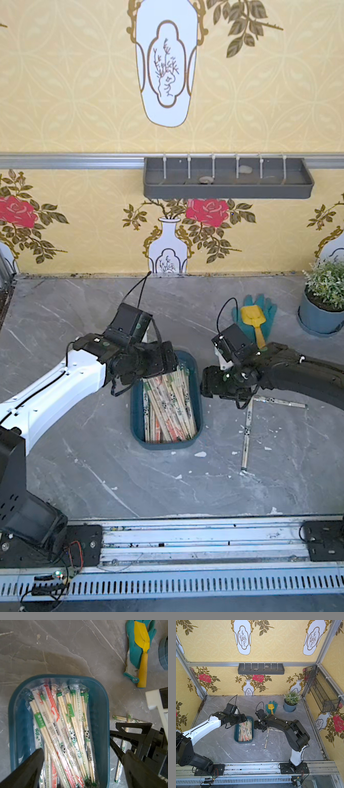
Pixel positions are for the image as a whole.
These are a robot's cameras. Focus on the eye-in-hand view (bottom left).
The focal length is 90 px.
Prompt: Is the teal glove at (134, 649) within a radius of 64 cm around the gripper fingertips? (yes/no)
Response: yes

